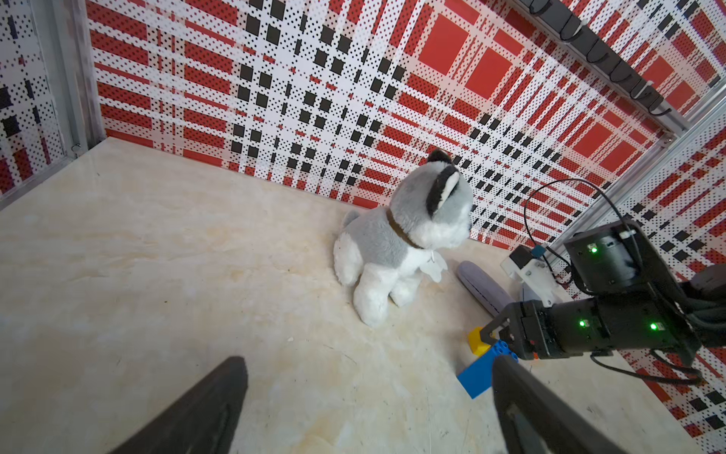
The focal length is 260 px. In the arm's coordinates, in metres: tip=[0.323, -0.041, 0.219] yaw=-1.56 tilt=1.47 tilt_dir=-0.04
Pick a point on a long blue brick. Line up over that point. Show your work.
Long blue brick: pixel (477, 375)
Going straight down, the gripper lands: below the image
Offset right in the image ~ 0.239 m
Offset up in the image ~ 0.132 m
Image right, in the arm's axes = (cos(yaw), sin(yaw)) = (cos(-1.56), sin(-1.56)) = (0.011, -1.000)
Image up, in the arm's axes = (-sin(yaw), cos(yaw)) = (1.000, 0.011)
Move = offset right * image right + offset up * image up = 0.239 * (0.011, -1.000) + 0.132 * (1.000, 0.011) = (0.135, -0.238) m
Target = tip + move = (0.323, -0.041) + (0.135, -0.238) = (0.458, -0.279) m
Length of the move = sqrt(0.135**2 + (-0.238)**2) = 0.274 m
Lined up to begin with (within 0.02 m)? 0.274 >= 0.02, so no
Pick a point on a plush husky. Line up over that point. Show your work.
Plush husky: pixel (400, 244)
Going straight down, the gripper lands: below the image
Offset right in the image ~ 0.089 m
Offset up in the image ~ 0.224 m
Image right, in the arm's axes = (cos(yaw), sin(yaw)) = (cos(-1.56), sin(-1.56)) = (0.011, -1.000)
Image up, in the arm's axes = (-sin(yaw), cos(yaw)) = (1.000, 0.011)
Move = offset right * image right + offset up * image up = 0.089 * (0.011, -1.000) + 0.224 * (1.000, 0.011) = (0.225, -0.087) m
Target = tip + move = (0.323, -0.041) + (0.225, -0.087) = (0.548, -0.128) m
Length of the move = sqrt(0.225**2 + (-0.087)**2) = 0.241 m
Lined up to begin with (within 0.02 m)? 0.241 >= 0.02, so no
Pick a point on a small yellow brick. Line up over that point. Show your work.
Small yellow brick: pixel (479, 341)
Going straight down, the gripper lands: below the image
Offset right in the image ~ 0.279 m
Offset up in the image ~ 0.196 m
Image right, in the arm's axes = (cos(yaw), sin(yaw)) = (cos(-1.56), sin(-1.56)) = (0.011, -1.000)
Image up, in the arm's axes = (-sin(yaw), cos(yaw)) = (1.000, 0.011)
Move = offset right * image right + offset up * image up = 0.279 * (0.011, -1.000) + 0.196 * (1.000, 0.011) = (0.199, -0.277) m
Target = tip + move = (0.323, -0.041) + (0.199, -0.277) = (0.522, -0.318) m
Length of the move = sqrt(0.199**2 + (-0.277)**2) = 0.341 m
Lined up to begin with (within 0.02 m)? 0.341 >= 0.02, so no
